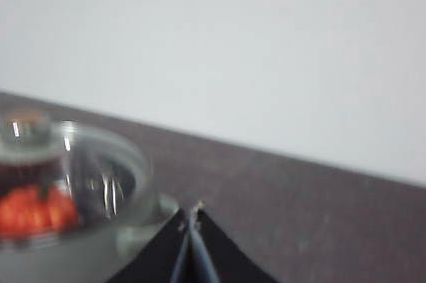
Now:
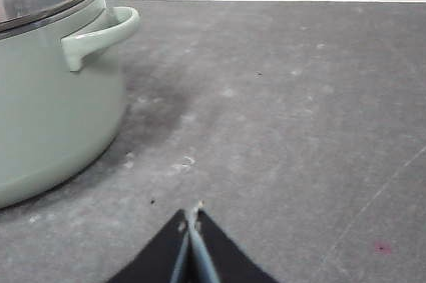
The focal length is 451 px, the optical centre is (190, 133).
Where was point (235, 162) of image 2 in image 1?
out of view
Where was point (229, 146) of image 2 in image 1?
out of view
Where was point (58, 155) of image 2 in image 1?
out of view
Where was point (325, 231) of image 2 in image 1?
out of view
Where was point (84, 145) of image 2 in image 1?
out of view
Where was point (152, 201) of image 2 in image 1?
out of view
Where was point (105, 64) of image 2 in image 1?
hidden
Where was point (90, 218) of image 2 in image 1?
out of view
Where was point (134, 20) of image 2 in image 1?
hidden
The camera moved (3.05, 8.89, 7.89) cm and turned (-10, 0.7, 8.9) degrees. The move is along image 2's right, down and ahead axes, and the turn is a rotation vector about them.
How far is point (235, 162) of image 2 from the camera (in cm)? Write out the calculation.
Match in image 1: out of view, so can't triangulate
Depth ≈ 37.6 cm
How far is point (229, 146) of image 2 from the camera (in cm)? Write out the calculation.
Match in image 1: out of view, so can't triangulate
Depth ≈ 39.6 cm
